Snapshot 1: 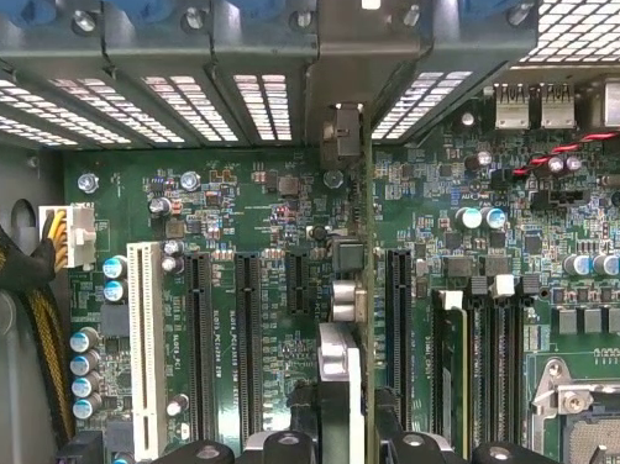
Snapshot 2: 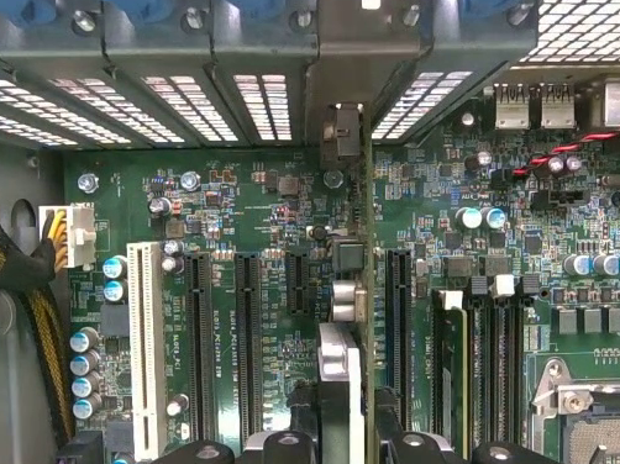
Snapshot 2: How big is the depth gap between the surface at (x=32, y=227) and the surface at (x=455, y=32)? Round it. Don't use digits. four inches
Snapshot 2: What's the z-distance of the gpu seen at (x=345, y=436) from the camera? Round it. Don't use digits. five inches
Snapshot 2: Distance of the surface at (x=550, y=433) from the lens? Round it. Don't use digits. eight inches
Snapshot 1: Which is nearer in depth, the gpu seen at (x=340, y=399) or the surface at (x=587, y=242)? the gpu seen at (x=340, y=399)
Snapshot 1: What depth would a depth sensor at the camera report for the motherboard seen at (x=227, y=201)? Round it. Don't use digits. eight inches
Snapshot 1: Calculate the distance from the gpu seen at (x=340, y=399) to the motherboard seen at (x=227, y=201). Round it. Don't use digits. four inches
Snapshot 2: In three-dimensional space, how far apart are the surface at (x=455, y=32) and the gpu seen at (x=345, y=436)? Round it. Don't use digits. four inches
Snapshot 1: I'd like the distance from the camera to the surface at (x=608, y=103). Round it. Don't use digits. seven inches
